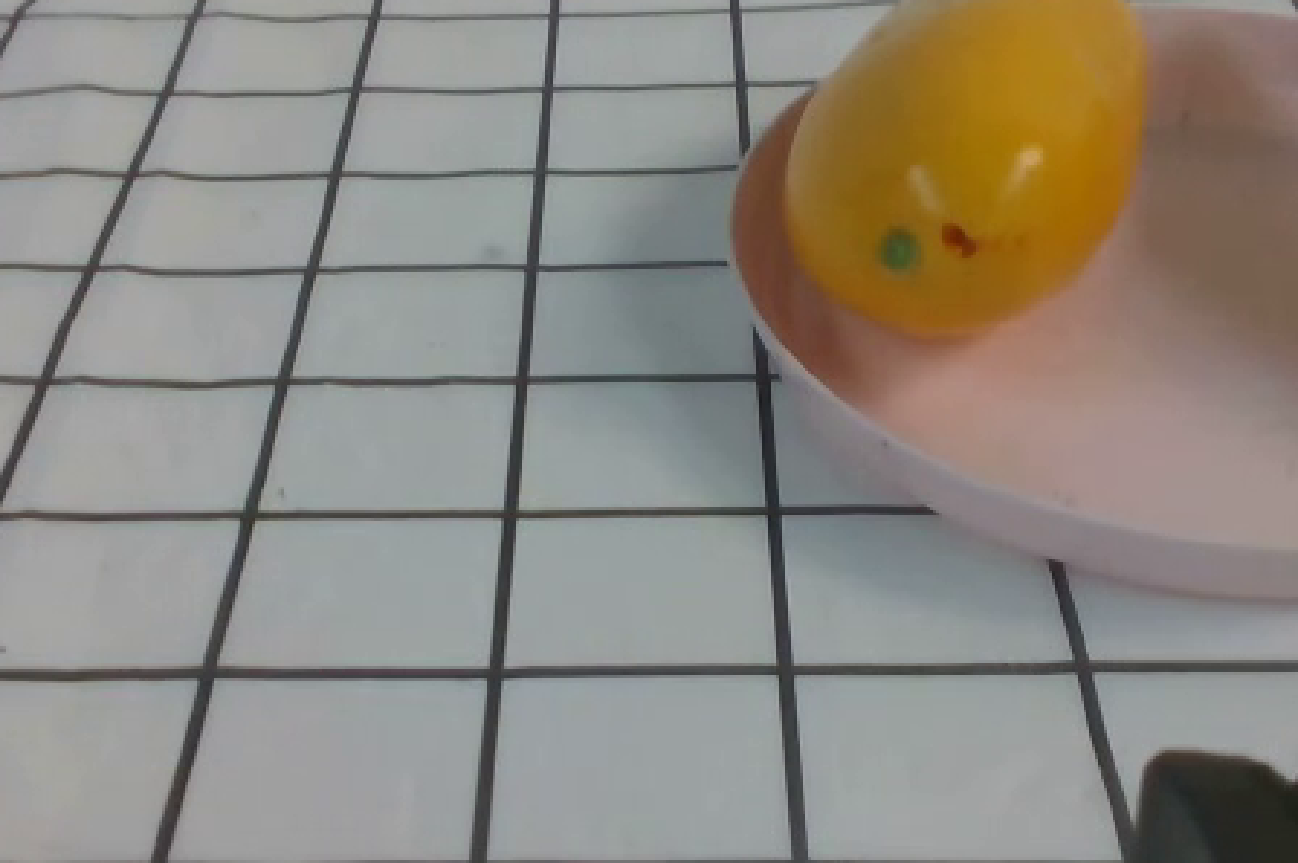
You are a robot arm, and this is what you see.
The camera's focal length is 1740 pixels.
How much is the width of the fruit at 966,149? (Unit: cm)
5.8 centimeters
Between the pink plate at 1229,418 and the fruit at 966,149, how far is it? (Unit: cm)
7.6 centimeters
